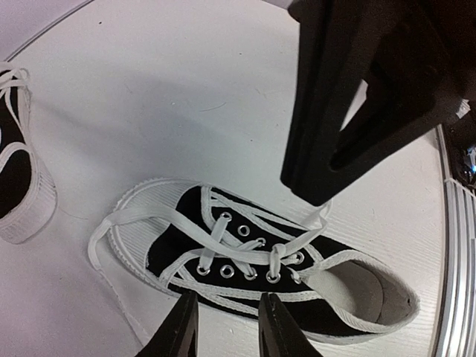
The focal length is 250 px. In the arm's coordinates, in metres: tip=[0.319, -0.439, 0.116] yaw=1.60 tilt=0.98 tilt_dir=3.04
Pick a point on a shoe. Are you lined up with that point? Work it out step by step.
Shoe: pixel (186, 236)
Spot straight below the gripper: (213, 303)
Gap right in the picture: about -0.019 m
Gap up in the picture: about 0.046 m
Picture right, in the arm's axes = (cos(yaw), sin(yaw)) = (cos(1.60), sin(1.60)) = (-0.029, 1.000)
Picture up, in the arm's axes = (-sin(yaw), cos(yaw)) = (-1.000, -0.029)
Move = gap right * picture right + gap up * picture up = -0.019 * (-0.029, 1.000) + 0.046 * (-1.000, -0.029) = (-0.045, -0.020) m
Target = tip + move = (0.319, -0.439) + (-0.045, -0.020) = (0.274, -0.459) m
Distance to move = sqrt((-0.045)^2 + (-0.020)^2) = 0.049 m
Lined up (within 0.02 m)? 0.049 >= 0.02, so no
